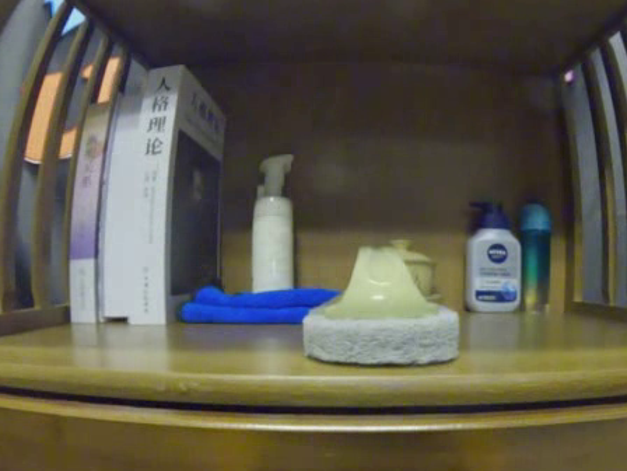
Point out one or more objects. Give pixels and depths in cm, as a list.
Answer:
- white pump bottle [270, 231]: 47.2 cm
- countertop stand books [150, 195]: 36.8 cm
- folded blue cloth [254, 304]: 36.5 cm

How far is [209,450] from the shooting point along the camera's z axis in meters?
0.130

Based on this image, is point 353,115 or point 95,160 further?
point 353,115

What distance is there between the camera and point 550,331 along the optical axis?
0.928 ft

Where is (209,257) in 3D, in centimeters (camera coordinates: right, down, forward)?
(-11.3, 2.3, 48.0)

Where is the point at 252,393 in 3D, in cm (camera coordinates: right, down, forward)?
(-2.3, 6.4, 15.4)

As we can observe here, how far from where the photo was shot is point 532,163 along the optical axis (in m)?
0.511

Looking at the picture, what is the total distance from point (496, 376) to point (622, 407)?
2.17 inches

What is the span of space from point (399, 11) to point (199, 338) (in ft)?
1.377

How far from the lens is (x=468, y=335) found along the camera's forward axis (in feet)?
0.898

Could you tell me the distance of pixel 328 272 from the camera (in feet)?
1.686

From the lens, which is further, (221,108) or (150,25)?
(221,108)

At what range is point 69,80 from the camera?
1.174 ft

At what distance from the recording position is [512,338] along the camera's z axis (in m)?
0.254

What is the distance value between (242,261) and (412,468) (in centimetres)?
41.6

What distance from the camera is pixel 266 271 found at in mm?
462

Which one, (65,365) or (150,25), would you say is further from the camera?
(150,25)

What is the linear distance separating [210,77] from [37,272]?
1.176ft
